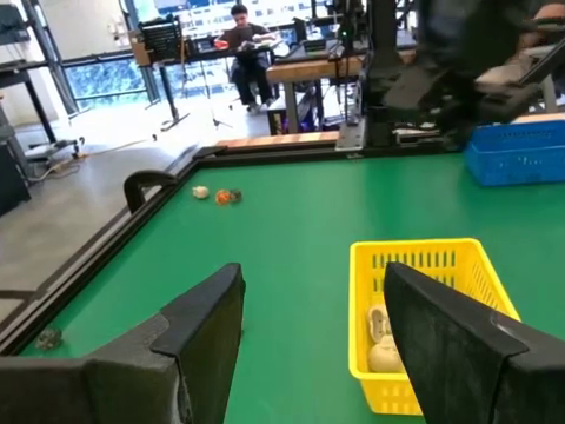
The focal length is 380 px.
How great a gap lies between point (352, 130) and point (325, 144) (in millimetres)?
79

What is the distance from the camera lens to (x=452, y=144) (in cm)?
66.1

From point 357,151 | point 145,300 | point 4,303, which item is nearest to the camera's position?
point 145,300

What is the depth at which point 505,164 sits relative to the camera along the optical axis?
0.517 metres

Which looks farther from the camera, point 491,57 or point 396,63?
point 396,63

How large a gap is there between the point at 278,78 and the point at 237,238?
5.095ft

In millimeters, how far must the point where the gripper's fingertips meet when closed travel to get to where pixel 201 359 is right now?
47

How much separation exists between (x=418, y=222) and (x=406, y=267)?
41.0 centimetres

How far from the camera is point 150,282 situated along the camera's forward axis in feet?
1.463

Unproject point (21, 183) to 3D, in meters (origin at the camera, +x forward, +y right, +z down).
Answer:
(2.816, -1.959, -0.216)

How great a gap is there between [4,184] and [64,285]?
2.852m

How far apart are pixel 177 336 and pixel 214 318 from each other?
1.2cm

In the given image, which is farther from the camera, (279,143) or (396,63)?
(279,143)

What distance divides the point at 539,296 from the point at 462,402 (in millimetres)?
343

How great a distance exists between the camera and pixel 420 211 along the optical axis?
0.508 metres

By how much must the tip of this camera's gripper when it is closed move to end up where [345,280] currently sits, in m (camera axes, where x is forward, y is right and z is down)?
(0.293, 0.057, 0.052)

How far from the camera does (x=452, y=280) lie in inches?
13.89

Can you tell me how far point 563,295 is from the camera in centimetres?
34.2

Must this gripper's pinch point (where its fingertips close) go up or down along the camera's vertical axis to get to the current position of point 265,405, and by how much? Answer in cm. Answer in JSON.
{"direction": "down", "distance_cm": 12.5}

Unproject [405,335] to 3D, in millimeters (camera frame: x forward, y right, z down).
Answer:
(91, 29, 30)

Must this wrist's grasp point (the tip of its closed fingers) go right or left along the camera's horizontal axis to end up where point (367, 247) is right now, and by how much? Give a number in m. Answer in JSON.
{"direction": "right", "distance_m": 0.070}

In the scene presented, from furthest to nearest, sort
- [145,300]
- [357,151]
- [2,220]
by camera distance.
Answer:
[2,220], [357,151], [145,300]

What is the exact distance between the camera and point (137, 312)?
0.400m

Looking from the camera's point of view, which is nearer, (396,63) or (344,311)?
(344,311)

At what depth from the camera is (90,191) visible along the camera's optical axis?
2.870 m

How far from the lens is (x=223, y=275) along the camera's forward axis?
9.7cm

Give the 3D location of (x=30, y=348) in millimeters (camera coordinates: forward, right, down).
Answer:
(368, -249, 134)
